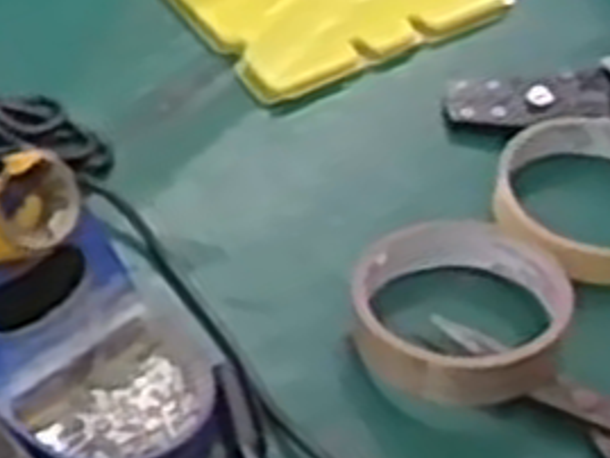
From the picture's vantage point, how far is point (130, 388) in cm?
64.4

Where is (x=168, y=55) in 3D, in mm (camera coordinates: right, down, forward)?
(-61, -77, 782)

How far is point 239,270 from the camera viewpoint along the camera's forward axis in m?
0.705

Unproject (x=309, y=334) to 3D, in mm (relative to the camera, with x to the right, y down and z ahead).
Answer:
(2, 41, 682)

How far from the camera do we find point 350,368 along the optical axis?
0.668 m

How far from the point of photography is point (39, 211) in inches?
24.51

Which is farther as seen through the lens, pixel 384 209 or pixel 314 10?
pixel 314 10

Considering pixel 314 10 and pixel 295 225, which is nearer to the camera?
pixel 295 225

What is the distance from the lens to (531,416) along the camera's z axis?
65.6cm

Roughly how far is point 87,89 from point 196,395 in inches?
6.97

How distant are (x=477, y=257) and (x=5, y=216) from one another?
0.195 m

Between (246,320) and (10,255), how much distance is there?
0.114 metres

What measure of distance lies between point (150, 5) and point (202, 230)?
0.439ft

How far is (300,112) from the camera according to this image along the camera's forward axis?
2.522ft

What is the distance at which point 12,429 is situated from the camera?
0.613m

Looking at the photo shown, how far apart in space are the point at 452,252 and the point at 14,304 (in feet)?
0.612

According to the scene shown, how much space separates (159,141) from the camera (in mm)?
743

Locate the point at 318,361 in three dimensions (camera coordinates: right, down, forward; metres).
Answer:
(0.005, 0.050, 0.672)

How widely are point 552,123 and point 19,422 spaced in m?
0.271

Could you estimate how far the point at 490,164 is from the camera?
29.26 inches
